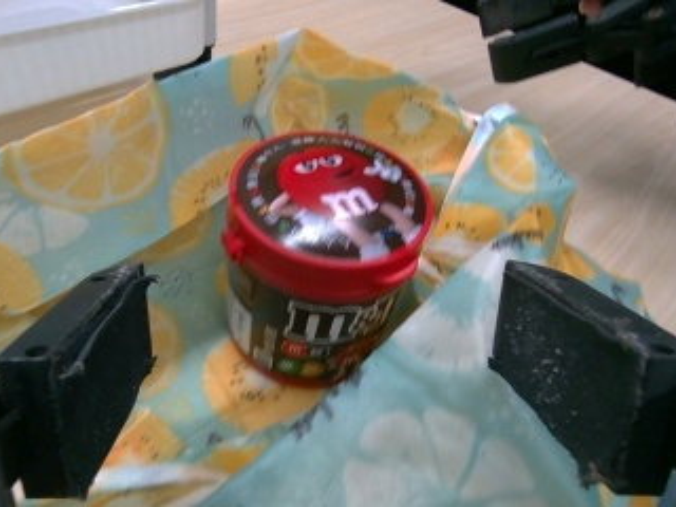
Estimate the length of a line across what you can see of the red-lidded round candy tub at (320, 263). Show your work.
Actual span ≈ 8.5 cm
Edges: (268, 375), (354, 138)
Span in the image = √((354 - 268)² + (375 - 138)²) = 252 px
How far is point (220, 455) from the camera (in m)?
0.145
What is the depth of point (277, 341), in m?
0.146
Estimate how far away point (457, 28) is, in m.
0.500
